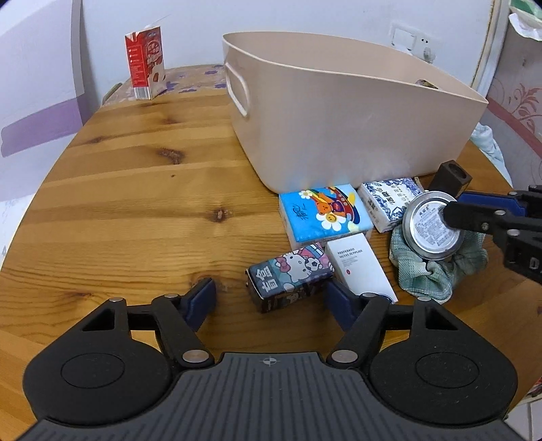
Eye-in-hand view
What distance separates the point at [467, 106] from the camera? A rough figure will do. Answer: Around 17 cm.
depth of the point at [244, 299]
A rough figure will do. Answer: Maybe 17 cm.
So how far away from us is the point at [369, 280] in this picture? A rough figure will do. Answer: Close to 16 cm.
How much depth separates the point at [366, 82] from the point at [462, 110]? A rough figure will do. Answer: Approximately 4 cm.
